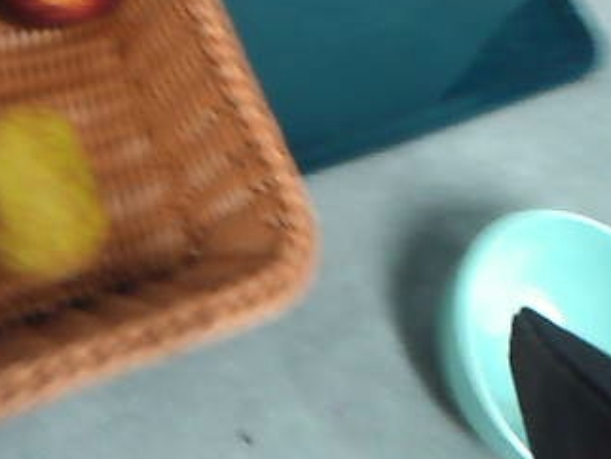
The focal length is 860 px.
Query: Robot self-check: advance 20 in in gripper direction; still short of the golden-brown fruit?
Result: no
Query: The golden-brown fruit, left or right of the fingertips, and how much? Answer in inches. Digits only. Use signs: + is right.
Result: -3.2
